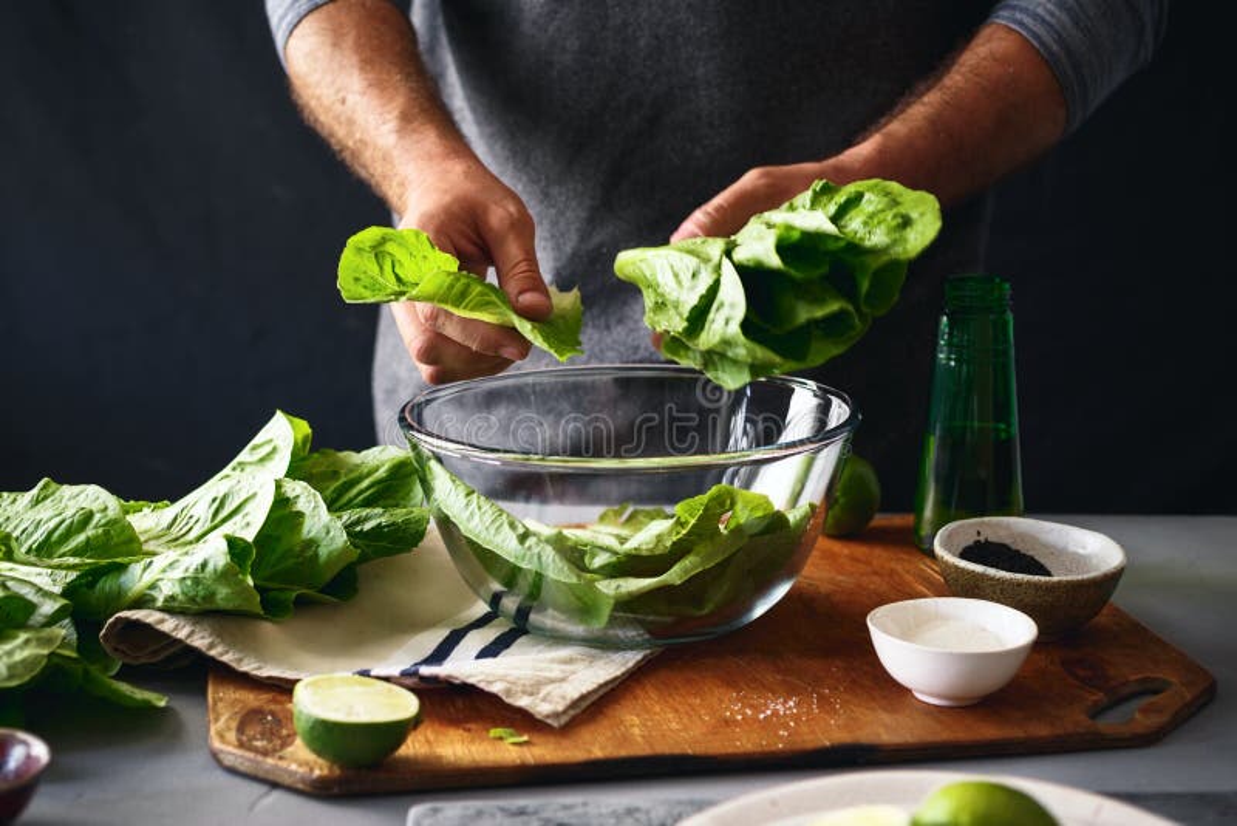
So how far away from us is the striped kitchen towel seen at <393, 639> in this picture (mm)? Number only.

1082

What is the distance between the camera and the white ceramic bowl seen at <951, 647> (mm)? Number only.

1017

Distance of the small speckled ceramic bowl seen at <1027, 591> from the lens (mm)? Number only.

1064

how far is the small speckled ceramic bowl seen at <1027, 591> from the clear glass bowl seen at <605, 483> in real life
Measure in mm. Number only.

234

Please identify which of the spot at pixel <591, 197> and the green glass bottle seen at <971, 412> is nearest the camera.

green glass bottle seen at <971, 412>

